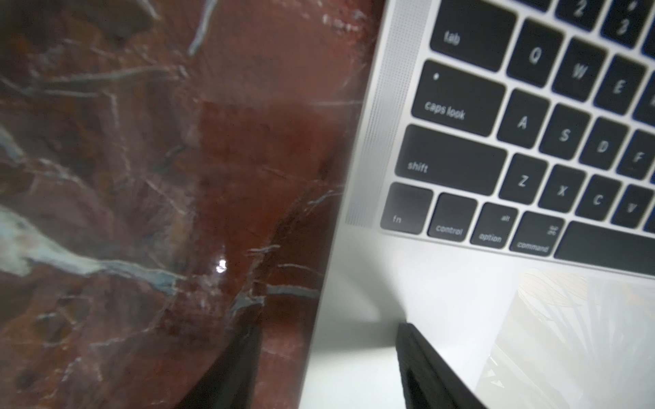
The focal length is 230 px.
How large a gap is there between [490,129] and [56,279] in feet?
0.53

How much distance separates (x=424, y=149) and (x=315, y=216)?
0.04 meters

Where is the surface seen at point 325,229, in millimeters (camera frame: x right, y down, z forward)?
(-1, 10, 89)

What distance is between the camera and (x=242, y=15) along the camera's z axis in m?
0.07

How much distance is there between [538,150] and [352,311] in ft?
0.30

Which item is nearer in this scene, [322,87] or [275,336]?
[322,87]

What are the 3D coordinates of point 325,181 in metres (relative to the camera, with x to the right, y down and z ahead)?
(-0.001, -0.008, 0.085)

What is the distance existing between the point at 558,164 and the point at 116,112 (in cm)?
15.5

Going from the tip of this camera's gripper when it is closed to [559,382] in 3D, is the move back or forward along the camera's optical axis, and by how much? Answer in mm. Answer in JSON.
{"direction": "forward", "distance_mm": 26}

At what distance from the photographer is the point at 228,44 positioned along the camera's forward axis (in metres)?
0.07

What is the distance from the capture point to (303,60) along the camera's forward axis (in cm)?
7.4

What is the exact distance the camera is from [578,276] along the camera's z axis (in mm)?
104

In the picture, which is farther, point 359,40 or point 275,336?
point 275,336

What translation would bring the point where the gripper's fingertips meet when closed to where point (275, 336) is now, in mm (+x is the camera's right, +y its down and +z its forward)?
(-22, 3, 3)

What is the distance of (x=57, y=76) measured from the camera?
6.7 cm

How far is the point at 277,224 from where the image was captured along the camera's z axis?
0.283ft

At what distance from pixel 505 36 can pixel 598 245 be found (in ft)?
0.32

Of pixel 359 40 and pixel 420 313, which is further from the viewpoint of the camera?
pixel 420 313

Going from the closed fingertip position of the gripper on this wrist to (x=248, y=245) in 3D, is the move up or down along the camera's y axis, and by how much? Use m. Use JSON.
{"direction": "up", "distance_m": 0.035}

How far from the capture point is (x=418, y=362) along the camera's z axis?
0.07 metres

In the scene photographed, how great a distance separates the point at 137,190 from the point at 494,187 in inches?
5.02

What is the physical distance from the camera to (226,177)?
8.0cm

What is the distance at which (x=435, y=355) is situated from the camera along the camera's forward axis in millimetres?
74

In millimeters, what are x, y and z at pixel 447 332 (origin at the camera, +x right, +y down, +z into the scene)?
(53, 53, 100)

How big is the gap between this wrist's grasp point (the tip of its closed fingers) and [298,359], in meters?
0.02
